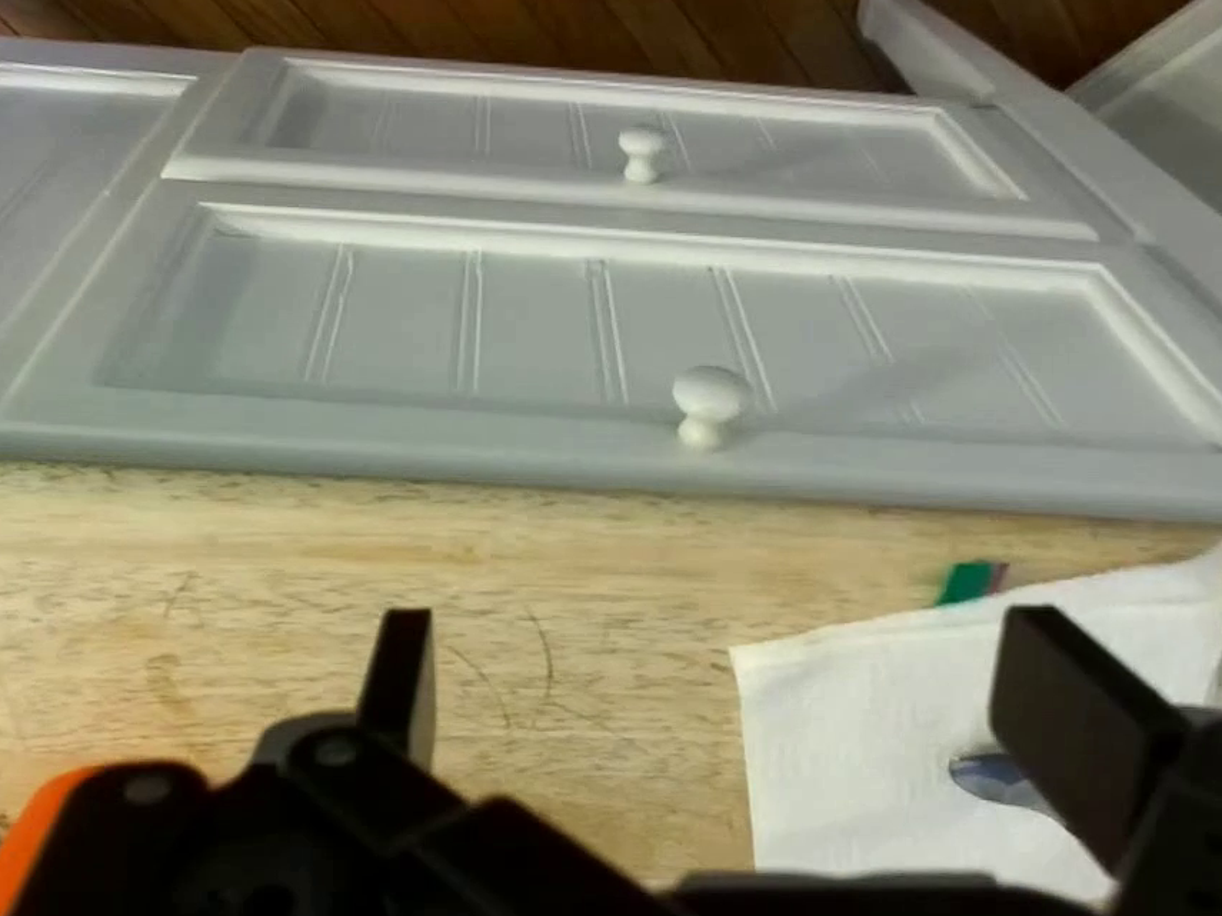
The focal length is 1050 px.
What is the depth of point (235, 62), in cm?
71.6
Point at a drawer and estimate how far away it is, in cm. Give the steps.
Location: (322, 119)
Opposite edges: (204, 112), (1053, 170)
Size in the image = √((1053 − 204)² + (170 − 112)²) = 851 px
Physical size ≈ 51.2 cm
Depth = focal length × physical size ÷ size in the image = 1050 × 51.2 ÷ 851 = 63.2 cm
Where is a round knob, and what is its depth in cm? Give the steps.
Location: (709, 387)
Opposite edges: (680, 438), (726, 369)
Size in the image = √((726 − 680)² + (438 − 369)²) = 83 px
Physical size ≈ 2.8 cm
Depth = focal length × physical size ÷ size in the image = 1050 × 2.8 ÷ 83 = 35.4 cm
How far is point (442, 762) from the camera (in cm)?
37.2
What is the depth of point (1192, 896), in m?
0.085
